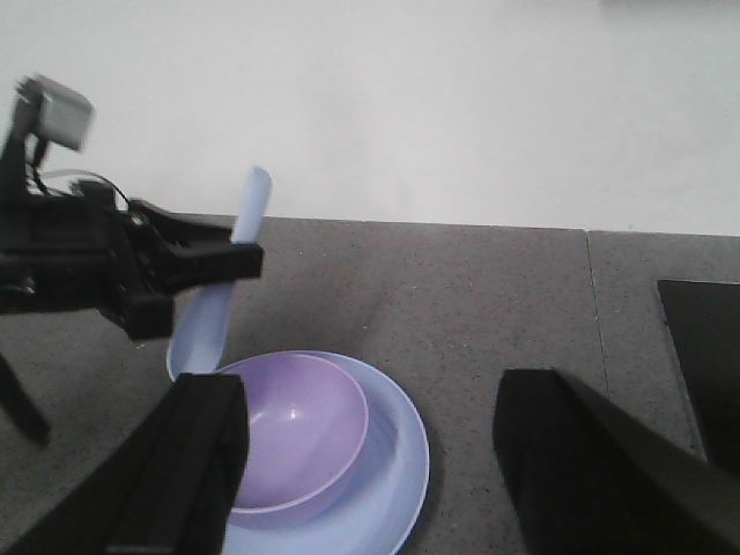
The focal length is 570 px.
Relative to the camera, the plate at (404, 464) sits at a depth of 41.4 centimeters.
Relative to the camera, the bowl at (295, 422) sits at a depth of 45.7 centimeters.
Relative to the camera, the point at (189, 516) sits at a depth of 7.5 centimeters.
